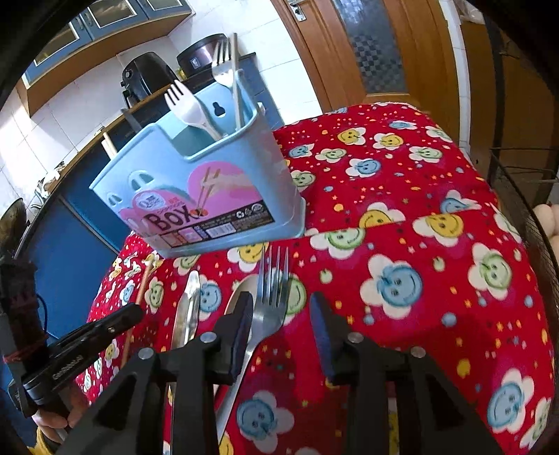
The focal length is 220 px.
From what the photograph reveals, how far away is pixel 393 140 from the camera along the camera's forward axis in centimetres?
20.9

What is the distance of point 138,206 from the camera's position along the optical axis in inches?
6.29

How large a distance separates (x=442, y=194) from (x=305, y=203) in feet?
0.436

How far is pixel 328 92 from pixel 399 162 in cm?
115.7

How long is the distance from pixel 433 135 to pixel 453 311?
0.684 feet

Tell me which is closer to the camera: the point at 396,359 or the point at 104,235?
the point at 396,359

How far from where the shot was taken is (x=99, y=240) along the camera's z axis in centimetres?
49.1

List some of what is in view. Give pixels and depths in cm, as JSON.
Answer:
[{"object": "steel fork", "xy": [271, 301], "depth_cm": 14.1}]

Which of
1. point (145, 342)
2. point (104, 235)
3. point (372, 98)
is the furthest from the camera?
point (372, 98)

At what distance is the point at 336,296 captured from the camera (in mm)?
126

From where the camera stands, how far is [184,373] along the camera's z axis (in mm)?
57

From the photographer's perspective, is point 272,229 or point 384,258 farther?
point 272,229

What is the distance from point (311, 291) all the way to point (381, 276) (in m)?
0.046

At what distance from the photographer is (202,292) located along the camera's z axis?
0.177m

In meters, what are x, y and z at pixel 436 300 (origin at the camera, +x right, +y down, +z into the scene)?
(0.090, 0.033, 0.097)

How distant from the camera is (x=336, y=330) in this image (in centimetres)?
8.4

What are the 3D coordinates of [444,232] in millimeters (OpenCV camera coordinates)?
(110, -7, 112)

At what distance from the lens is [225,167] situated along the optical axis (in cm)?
13.2
